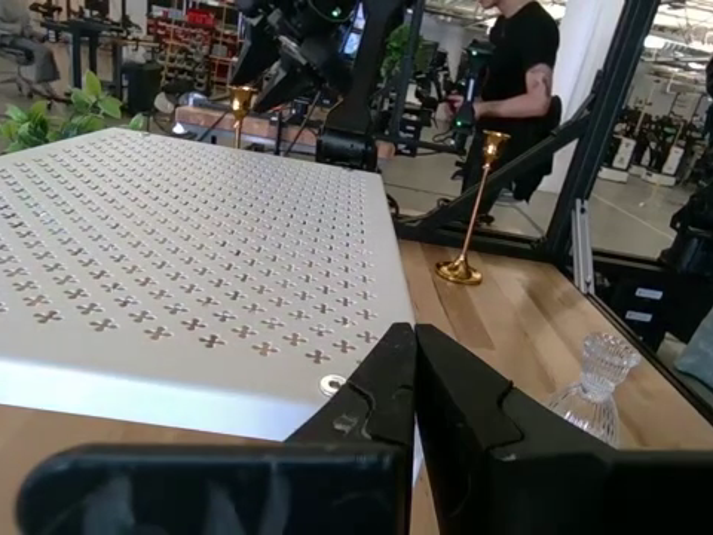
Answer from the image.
(1) Judging from the image, how far is the point at column 461, row 428 from the point at column 345, row 342 in cm? Digits only.
Solution: 8.2
(2) Let me know the depth of the point at column 67, row 483. Report lengths in cm. Digits only.
Solution: 3.6
(3) State how much farther from the camera the point at column 695, row 234 is than the point at column 461, row 428. Report lengths in cm. Digits only.
Solution: 66.6
(4) Looking at this photo, what's the depth of the point at column 672, row 247 in cm? Digits only.
Solution: 76.5
